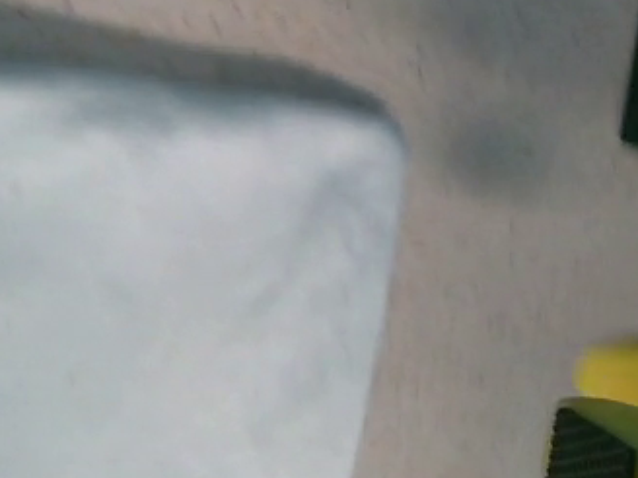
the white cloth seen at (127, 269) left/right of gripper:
left
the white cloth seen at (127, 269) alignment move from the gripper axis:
left 1 inch; down 3 inches
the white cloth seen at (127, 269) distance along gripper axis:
5 inches
